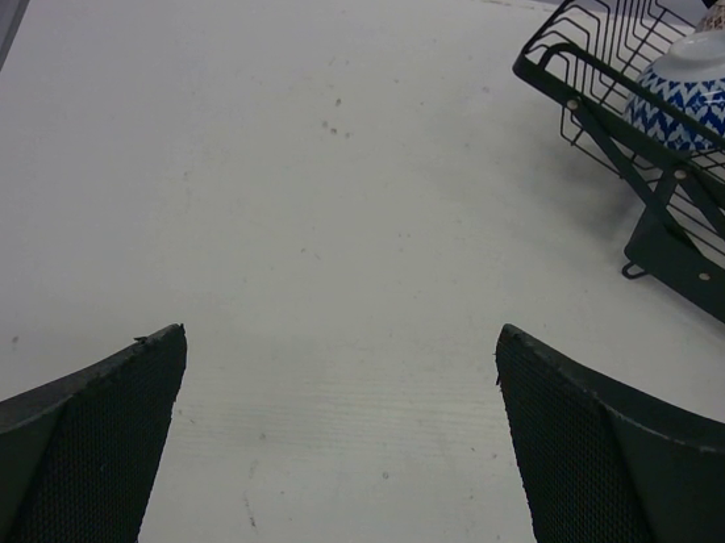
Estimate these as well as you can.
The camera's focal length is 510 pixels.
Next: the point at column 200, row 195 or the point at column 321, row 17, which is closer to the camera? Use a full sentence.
Weighing the point at column 200, row 195 against the point at column 321, row 17 for camera distance, the nearer is the point at column 200, row 195.

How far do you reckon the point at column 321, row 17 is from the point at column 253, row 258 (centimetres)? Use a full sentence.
Measured point to point, the point at column 321, row 17 and the point at column 253, row 258 are 30.3 cm apart.

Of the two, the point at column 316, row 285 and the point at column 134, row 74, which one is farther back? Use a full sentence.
Of the pair the point at column 316, row 285 and the point at column 134, row 74, the one farther out is the point at column 134, row 74.

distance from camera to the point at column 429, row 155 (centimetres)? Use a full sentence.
Along the camera's viewing axis, the point at column 429, row 155 is 50.3 cm out.

